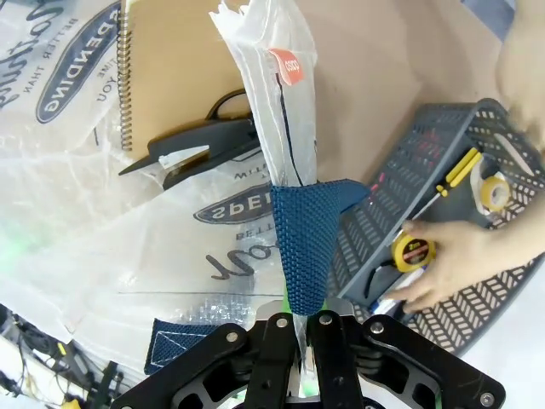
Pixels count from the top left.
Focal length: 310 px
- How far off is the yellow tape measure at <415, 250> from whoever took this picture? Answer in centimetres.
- 38.6 cm
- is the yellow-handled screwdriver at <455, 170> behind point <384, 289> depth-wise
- no
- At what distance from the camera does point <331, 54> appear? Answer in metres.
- 0.318 m
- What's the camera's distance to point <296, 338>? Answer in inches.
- 3.8 in
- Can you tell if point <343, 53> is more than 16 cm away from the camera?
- yes
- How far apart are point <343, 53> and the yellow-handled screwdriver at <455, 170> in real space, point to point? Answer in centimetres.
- 20.2 cm
